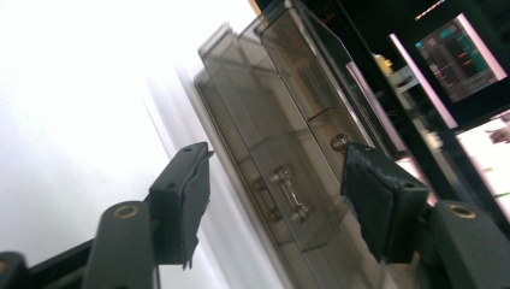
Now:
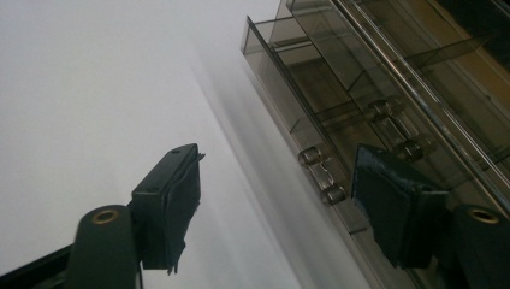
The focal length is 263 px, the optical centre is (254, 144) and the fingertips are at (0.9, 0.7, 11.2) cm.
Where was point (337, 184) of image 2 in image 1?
[302, 204]
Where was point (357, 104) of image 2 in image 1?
[314, 133]
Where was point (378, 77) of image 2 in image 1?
[336, 114]
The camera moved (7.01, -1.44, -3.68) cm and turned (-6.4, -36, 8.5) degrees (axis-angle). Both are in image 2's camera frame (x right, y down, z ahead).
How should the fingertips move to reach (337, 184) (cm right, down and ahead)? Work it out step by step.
Match in image 1: (302, 204)
Lens distortion: small
Corrected for the turn = (302, 204) rotated by (6.4, 36, -8.5) degrees = (536, 165)
Parallax in x = 536 − 337 = 199 px
Pixels from centre = 536 − 254 = 282 px
Depth = (focal length × move right − pixels from centre × move ahead) ÷ parallax = (263 × 7.01 − 282 × (-3.68)) ÷ 199 = (1843.63 − (-1037.76)) ÷ 199 = 2881.39 ÷ 199 = 14.5 cm
Right of the camera = (x − centre x) × depth ÷ focal length = (337 − 254) × 14.5 ÷ 263 = 4.6 cm
Down from the camera = (y − centre y) × depth ÷ focal length = (184 − 144) × 14.5 ÷ 263 = 2.2 cm
From the fingertips = (right, down, depth) − fingertips = (4.6, 2.2, 14.5) − (0.9, 0.7, 11.2) = (3.7, 1.5, 3.3) cm
Between the fingers? no
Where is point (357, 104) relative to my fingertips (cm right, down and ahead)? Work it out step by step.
Match in image 1: (314, 133)
Lens distortion: small
Corrected for the turn = (314, 133) rotated by (6.4, 36, -8.5) degrees = (551, 60)
Parallax in x = 551 − 357 = 194 px
Pixels from centre = 551 − 254 = 297 px
Depth = (focal length × move right − pixels from centre × move ahead) ÷ parallax = (263 × 7.01 − 297 × (-3.68)) ÷ 194 = (1843.63 − (-1092.96)) ÷ 194 = 2936.59 ÷ 194 = 15.1 cm
Right of the camera = (x − centre x) × depth ÷ focal length = (357 − 254) × 15.1 ÷ 263 = 5.9 cm
Down from the camera = (y − centre y) × depth ÷ focal length = (104 − 144) × 15.1 ÷ 263 = -2.3 cm
From the fingertips = (right, down, depth) − fingertips = (5.9, -2.3, 15.1) − (0.9, 0.7, 11.2) = (5.0, -3.0, 3.9) cm
Between the fingers? no
